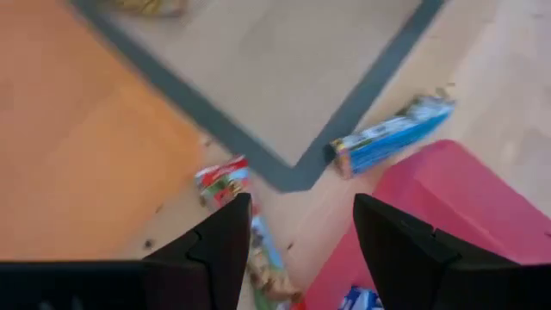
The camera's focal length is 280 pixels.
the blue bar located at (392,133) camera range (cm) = 25.5
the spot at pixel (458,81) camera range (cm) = 30.9
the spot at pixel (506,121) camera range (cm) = 31.3
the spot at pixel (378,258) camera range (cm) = 8.6
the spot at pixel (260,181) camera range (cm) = 24.6
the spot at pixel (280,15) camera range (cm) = 27.7
